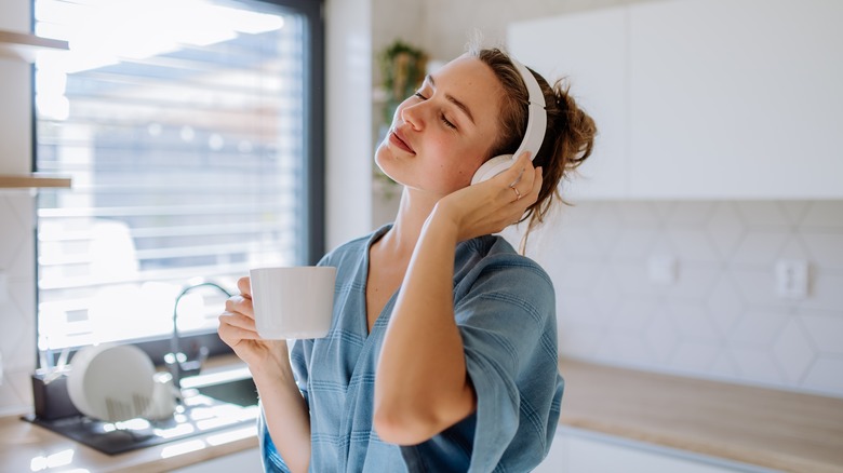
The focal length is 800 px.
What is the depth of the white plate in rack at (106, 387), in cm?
189.4
